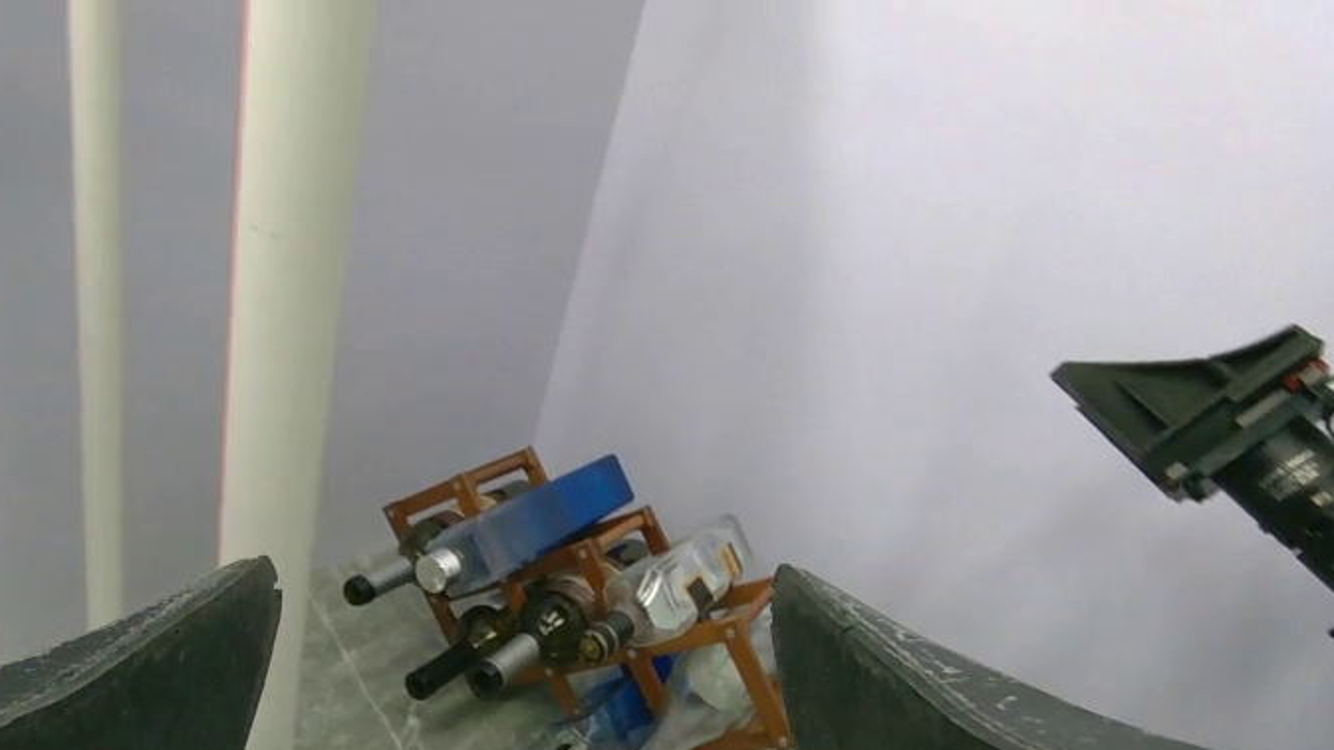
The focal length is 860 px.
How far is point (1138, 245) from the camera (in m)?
0.759
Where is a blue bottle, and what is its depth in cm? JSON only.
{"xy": [487, 546], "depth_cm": 81.1}
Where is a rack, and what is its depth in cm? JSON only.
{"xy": [725, 629], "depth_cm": 76.9}
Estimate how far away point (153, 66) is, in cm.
69.2
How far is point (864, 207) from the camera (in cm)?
90.8
